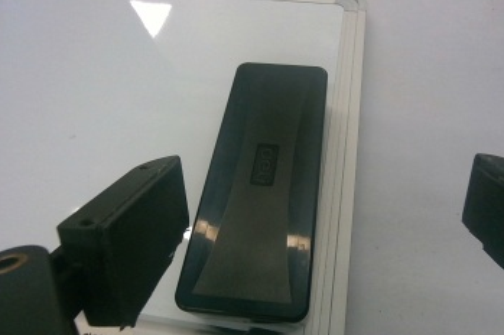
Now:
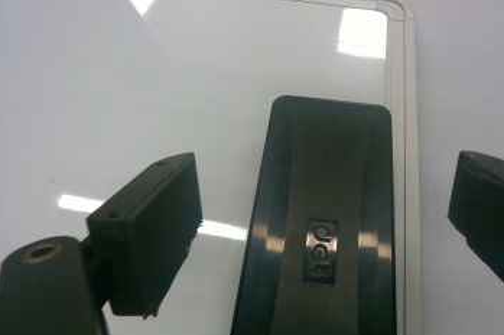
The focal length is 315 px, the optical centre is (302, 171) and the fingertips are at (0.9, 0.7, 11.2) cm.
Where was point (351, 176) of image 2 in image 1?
[291, 118]
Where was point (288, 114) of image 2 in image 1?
[246, 78]
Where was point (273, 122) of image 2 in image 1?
[235, 86]
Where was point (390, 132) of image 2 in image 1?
[326, 86]
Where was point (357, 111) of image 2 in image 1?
[300, 72]
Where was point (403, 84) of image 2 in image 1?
[352, 59]
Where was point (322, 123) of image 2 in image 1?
[273, 82]
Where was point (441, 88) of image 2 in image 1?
[387, 63]
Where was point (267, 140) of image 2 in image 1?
[228, 103]
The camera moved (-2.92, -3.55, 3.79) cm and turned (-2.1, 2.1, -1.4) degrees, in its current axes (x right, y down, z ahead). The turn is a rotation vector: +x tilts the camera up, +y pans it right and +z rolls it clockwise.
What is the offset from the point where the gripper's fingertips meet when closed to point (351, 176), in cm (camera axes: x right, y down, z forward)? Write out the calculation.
In image 1: (291, 118)
Lens distortion: small
Without the rotation = (291, 118) rotated by (2.1, -2.1, 1.4) degrees = (281, 106)
Shift in x = 281 - 351 = -70 px
Pixels from centre = 281 - 302 = -21 px
Depth = (focal length * move right - pixels from centre * move ahead) / shift = (315 * (-2.92) - (-21) * 3.79) / (-70) = (-919.8 - (-79.59)) / (-70) = -840.21 / (-70) = 12.0 cm
Right of the camera = (x - centre x) * depth / focal length = (351 - 302) * 12.0 / 315 = 1.9 cm
Down from the camera = (y - centre y) * depth / focal length = (176 - 171) * 12.0 / 315 = 0.2 cm
From the fingertips = (right, down, depth) - fingertips = (1.9, 0.2, 12.0) - (0.9, 0.7, 11.2) = (1.0, -0.5, 0.8) cm
Between the fingers? maybe
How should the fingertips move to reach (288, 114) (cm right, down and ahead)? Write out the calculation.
In image 1: (246, 78)
Lens distortion: small
Without the rotation = (246, 78) rotated by (2.1, -2.1, 1.4) degrees = (236, 63)
Shift in x = 236 - 288 = -52 px
Pixels from centre = 236 - 302 = -66 px
Depth = (focal length * move right - pixels from centre * move ahead) / shift = (315 * (-2.92) - (-66) * 3.79) / (-52) = (-919.8 - (-250.14)) / (-52) = -669.66 / (-52) = 12.9 cm
Right of the camera = (x - centre x) * depth / focal length = (288 - 302) * 12.9 / 315 = -0.6 cm
Down from the camera = (y - centre y) * depth / focal length = (114 - 171) * 12.9 / 315 = -2.3 cm
From the fingertips = (right, down, depth) - fingertips = (-0.6, -2.3, 12.9) - (0.9, 0.7, 11.2) = (-1.5, -3.0, 1.7) cm
Between the fingers? no
